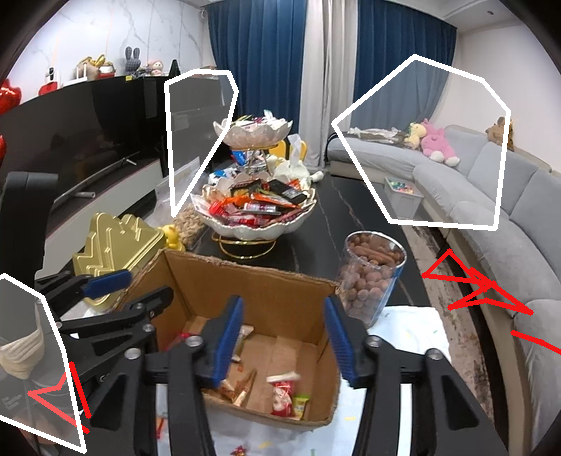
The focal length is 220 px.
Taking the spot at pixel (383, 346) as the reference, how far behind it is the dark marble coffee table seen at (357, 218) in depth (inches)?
22.8

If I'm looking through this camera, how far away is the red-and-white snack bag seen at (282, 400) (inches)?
8.6

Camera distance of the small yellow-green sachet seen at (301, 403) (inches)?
8.8

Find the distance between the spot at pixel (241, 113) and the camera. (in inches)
86.5

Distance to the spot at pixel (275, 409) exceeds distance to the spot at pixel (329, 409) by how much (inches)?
3.5

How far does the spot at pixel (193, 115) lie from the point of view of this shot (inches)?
56.8

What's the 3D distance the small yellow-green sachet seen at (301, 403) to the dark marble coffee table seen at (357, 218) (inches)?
21.6

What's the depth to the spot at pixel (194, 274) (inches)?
10.5

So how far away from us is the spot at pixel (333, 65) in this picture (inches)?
68.8

